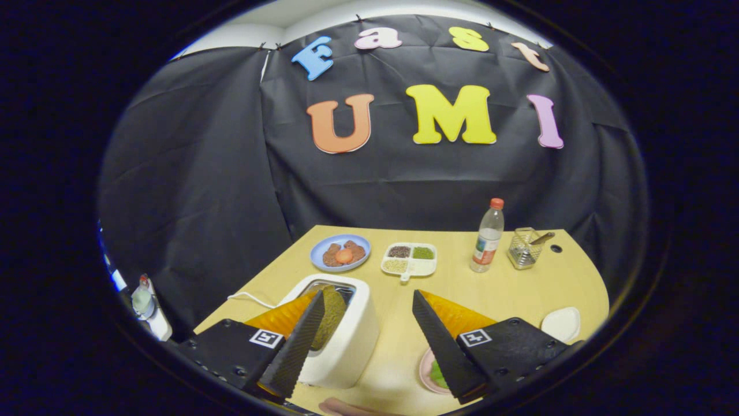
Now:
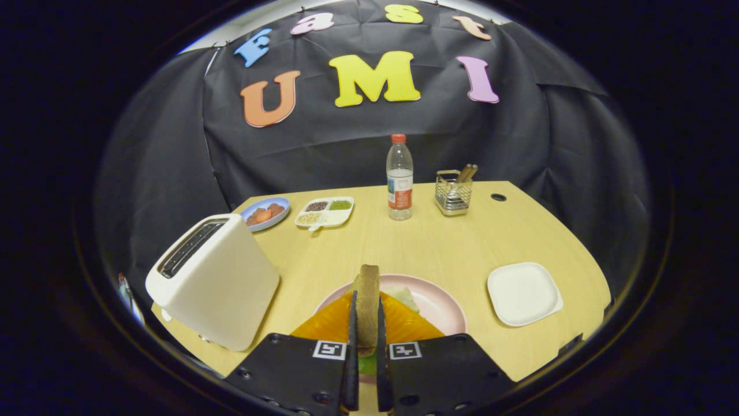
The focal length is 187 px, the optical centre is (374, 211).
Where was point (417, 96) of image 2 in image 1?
[493, 139]
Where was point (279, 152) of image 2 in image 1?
[352, 183]
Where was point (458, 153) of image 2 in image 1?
[525, 200]
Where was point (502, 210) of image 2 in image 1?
[559, 262]
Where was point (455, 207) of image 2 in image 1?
[525, 262]
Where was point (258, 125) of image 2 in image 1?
[330, 150]
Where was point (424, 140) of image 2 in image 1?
[497, 187]
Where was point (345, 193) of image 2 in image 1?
[424, 239]
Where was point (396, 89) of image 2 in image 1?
[474, 130]
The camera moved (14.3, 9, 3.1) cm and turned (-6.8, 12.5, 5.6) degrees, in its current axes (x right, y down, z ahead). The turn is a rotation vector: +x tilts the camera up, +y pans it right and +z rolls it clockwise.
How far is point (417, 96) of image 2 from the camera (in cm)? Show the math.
Match in image 1: (493, 139)
Lens distortion: too large to triangulate
Depth: about 61.6 cm
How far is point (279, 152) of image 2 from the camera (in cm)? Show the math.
Match in image 1: (352, 183)
Lens distortion: too large to triangulate
Depth: about 72.9 cm
